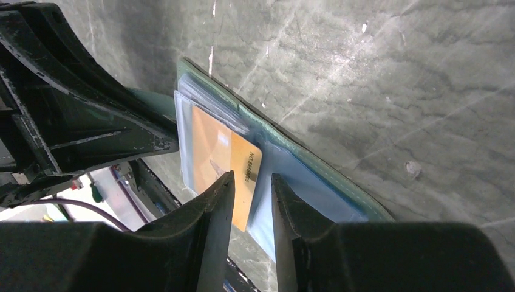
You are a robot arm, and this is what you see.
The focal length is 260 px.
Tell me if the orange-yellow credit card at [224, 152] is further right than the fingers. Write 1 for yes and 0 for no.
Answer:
0
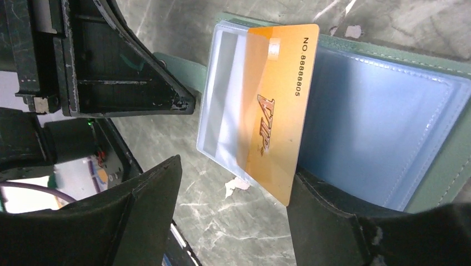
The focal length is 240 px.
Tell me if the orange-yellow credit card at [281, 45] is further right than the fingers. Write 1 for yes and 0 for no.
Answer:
1
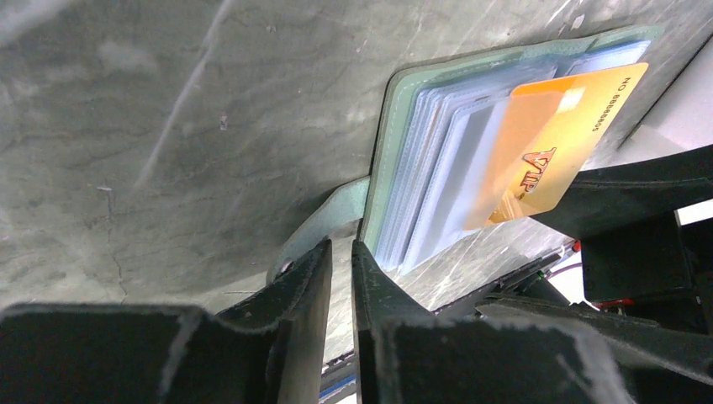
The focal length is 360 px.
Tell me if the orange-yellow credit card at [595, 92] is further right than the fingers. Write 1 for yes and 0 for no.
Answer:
1
